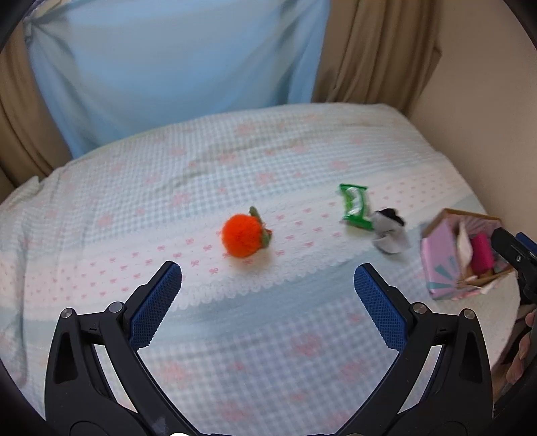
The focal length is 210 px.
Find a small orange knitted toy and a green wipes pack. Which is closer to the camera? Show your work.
Small orange knitted toy: pixel (245, 233), depth ≈ 33.6 cm
Green wipes pack: pixel (353, 215), depth ≈ 40.3 cm
Compare the depths: 33.6 < 40.3
Closer: small orange knitted toy
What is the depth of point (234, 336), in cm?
26.6
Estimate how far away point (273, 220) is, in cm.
40.3
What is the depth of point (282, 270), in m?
0.342
